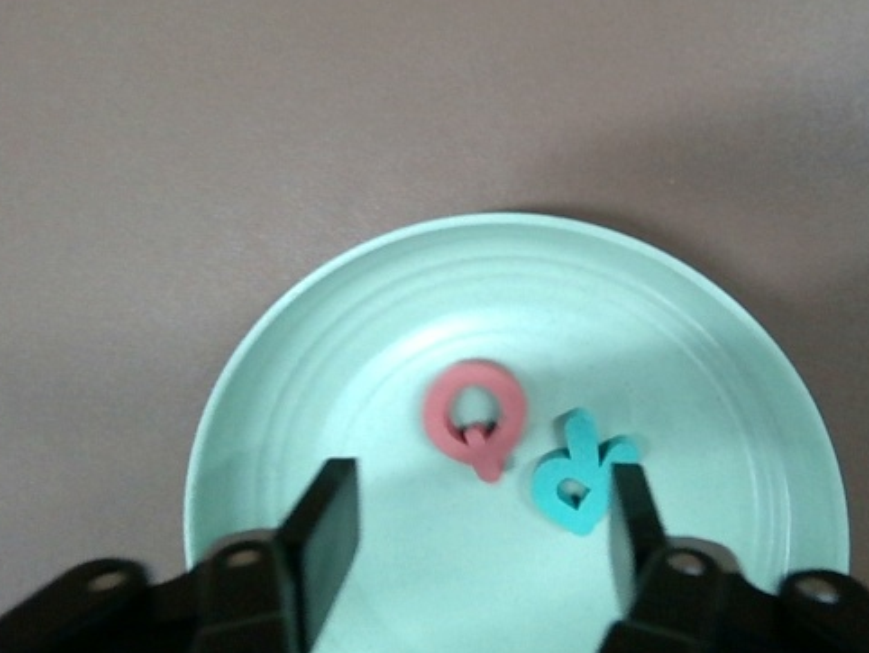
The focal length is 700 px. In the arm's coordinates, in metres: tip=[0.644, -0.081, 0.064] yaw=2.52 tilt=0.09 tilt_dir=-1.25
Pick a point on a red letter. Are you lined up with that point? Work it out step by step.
Red letter: pixel (478, 417)
Spot straight below the gripper: (508, 439)
Error right in the image ~ -0.009 m
Error up in the image ~ 0.006 m
Image right, in the arm's axes = (cos(yaw), sin(yaw)) = (cos(2.52), sin(2.52)) = (-0.813, 0.582)
Image up, in the arm's axes = (-sin(yaw), cos(yaw)) = (-0.582, -0.813)
Move = error right * image right + error up * image up = -0.009 * (-0.813, 0.582) + 0.006 * (-0.582, -0.813) = (0.004, -0.010) m
Target = tip + move = (0.644, -0.081) + (0.004, -0.010) = (0.648, -0.091) m
Length of the move = sqrt(0.004**2 + (-0.010)**2) = 0.011 m
Lined up (within 0.02 m)? 0.011 < 0.02, so yes
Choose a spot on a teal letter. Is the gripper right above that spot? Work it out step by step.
Teal letter: pixel (577, 478)
Spot straight below the gripper: (508, 439)
Error right in the image ~ 0.022 m
Error up in the image ~ -0.012 m
Image right, in the arm's axes = (cos(yaw), sin(yaw)) = (cos(2.52), sin(2.52)) = (-0.813, 0.582)
Image up, in the arm's axes = (-sin(yaw), cos(yaw)) = (-0.582, -0.813)
Move = error right * image right + error up * image up = 0.022 * (-0.813, 0.582) + (-0.012) * (-0.582, -0.813) = (-0.011, 0.023) m
Target = tip + move = (0.644, -0.081) + (-0.011, 0.023) = (0.633, -0.058) m
Length of the move = sqrt((-0.011)**2 + 0.023**2) = 0.025 m
Lined up (within 0.02 m)? 0.025 >= 0.02, so no
